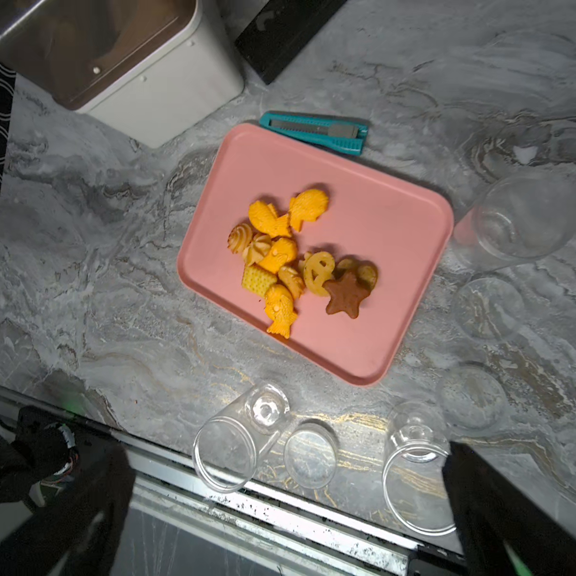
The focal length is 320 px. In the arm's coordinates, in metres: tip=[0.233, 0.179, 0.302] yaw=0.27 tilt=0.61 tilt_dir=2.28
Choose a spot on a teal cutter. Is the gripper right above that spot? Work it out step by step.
Teal cutter: at (313, 132)
Going straight down, the gripper lands at: (364, 351)
Offset right in the image ~ -0.059 m
Offset up in the image ~ 0.249 m
Image right, in the arm's axes = (cos(yaw), sin(yaw)) = (cos(0.27), sin(0.27)) = (0.964, 0.267)
Image up, in the arm's axes = (-sin(yaw), cos(yaw)) = (-0.267, 0.964)
Move = offset right * image right + offset up * image up = -0.059 * (0.964, 0.267) + 0.249 * (-0.267, 0.964) = (-0.123, 0.224) m
New position = tip + move = (0.233, 0.179) + (-0.123, 0.224) = (0.110, 0.403) m
Length of the move = sqrt((-0.123)**2 + 0.224**2) = 0.256 m
Lined up (within 0.02 m)? 0.256 >= 0.02, so no
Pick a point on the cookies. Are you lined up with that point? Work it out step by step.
Cookies: at (281, 257)
Going straight down, the gripper lands at: (364, 351)
Offset right in the image ~ -0.097 m
Offset up in the image ~ 0.104 m
Image right, in the arm's axes = (cos(yaw), sin(yaw)) = (cos(0.27), sin(0.27)) = (0.964, 0.267)
Image up, in the arm's axes = (-sin(yaw), cos(yaw)) = (-0.267, 0.964)
Move = offset right * image right + offset up * image up = -0.097 * (0.964, 0.267) + 0.104 * (-0.267, 0.964) = (-0.121, 0.074) m
New position = tip + move = (0.233, 0.179) + (-0.121, 0.074) = (0.112, 0.253) m
Length of the move = sqrt((-0.121)**2 + 0.074**2) = 0.142 m
Lined up (within 0.02 m)? 0.142 >= 0.02, so no
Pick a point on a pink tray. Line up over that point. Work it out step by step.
Pink tray: at (393, 224)
Going straight down, the gripper lands at: (364, 351)
Offset right in the image ~ 0.034 m
Offset up in the image ~ 0.137 m
Image right, in the arm's axes = (cos(yaw), sin(yaw)) = (cos(0.27), sin(0.27)) = (0.964, 0.267)
Image up, in the arm's axes = (-sin(yaw), cos(yaw)) = (-0.267, 0.964)
Move = offset right * image right + offset up * image up = 0.034 * (0.964, 0.267) + 0.137 * (-0.267, 0.964) = (-0.004, 0.141) m
New position = tip + move = (0.233, 0.179) + (-0.004, 0.141) = (0.229, 0.320) m
Length of the move = sqrt((-0.004)**2 + 0.141**2) = 0.141 m
Lined up before moving (within 0.02 m)? 0.141 >= 0.02, so no
